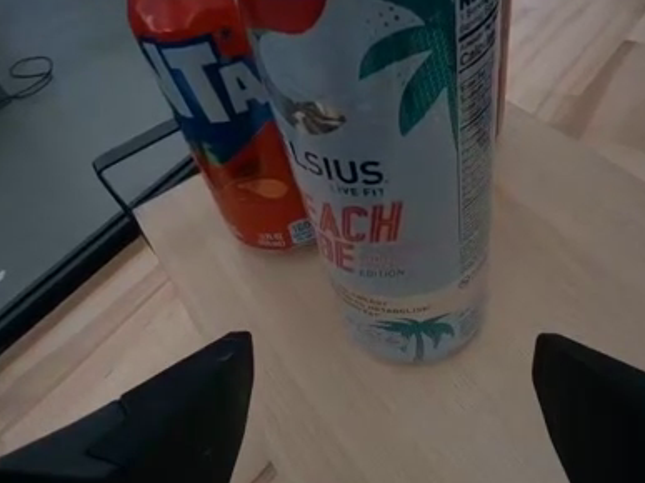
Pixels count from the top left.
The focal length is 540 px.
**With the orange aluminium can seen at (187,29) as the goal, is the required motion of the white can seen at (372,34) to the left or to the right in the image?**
left

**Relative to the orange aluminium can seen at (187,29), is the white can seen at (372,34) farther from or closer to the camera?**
closer

